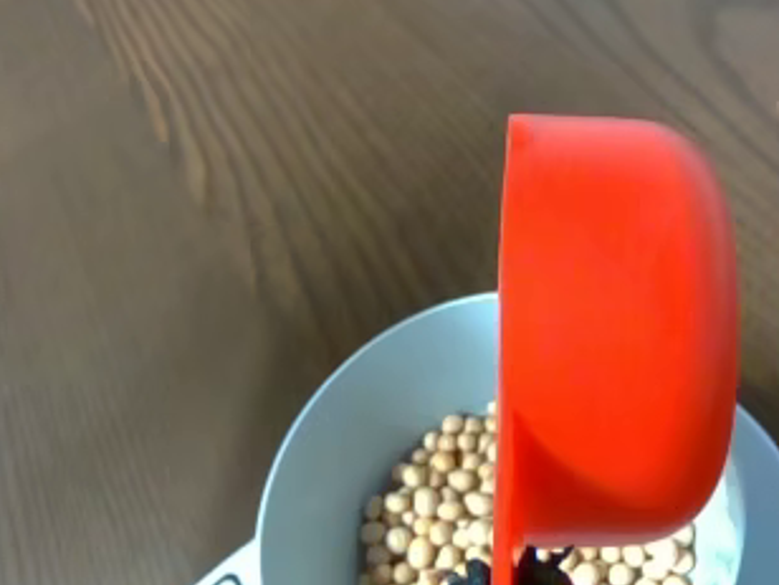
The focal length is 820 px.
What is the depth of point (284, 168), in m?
0.41
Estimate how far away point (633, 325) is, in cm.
9.0
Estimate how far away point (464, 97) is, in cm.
40.3
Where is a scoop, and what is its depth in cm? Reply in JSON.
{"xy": [620, 312], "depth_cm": 9.0}
